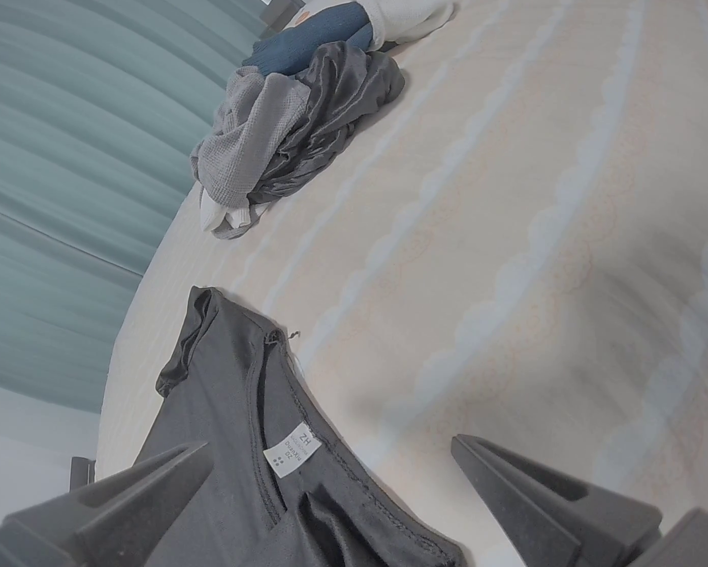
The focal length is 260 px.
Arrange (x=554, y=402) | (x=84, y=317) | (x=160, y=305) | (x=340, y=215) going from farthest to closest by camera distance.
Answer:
(x=84, y=317) > (x=160, y=305) > (x=340, y=215) > (x=554, y=402)

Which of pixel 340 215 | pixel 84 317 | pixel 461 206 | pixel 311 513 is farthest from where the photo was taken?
pixel 84 317

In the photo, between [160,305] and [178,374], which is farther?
[160,305]

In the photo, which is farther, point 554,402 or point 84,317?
point 84,317

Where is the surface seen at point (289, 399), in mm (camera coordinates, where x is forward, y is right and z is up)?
(160, -42, -77)

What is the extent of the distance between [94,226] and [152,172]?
0.47 m

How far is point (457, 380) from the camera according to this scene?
108 millimetres

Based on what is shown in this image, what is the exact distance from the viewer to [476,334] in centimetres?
11.2

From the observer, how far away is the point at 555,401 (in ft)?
0.27

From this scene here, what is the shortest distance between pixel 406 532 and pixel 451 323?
9.7 cm

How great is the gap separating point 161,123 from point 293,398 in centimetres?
158.4

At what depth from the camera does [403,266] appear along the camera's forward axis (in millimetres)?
153

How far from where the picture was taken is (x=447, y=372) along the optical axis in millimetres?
112

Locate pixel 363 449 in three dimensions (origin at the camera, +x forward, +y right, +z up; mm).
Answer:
(118, 6, -83)

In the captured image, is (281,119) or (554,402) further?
(281,119)

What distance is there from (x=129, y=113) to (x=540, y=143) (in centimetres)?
165.6

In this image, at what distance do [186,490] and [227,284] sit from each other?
272 mm

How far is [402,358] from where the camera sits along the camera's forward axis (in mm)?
129

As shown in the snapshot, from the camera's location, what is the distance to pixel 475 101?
0.17m

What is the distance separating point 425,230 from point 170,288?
0.61m

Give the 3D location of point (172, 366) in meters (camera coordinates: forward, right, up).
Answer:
(0.270, -0.224, -0.100)

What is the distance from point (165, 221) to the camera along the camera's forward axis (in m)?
1.29

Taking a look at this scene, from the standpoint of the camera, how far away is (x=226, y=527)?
0.14 meters
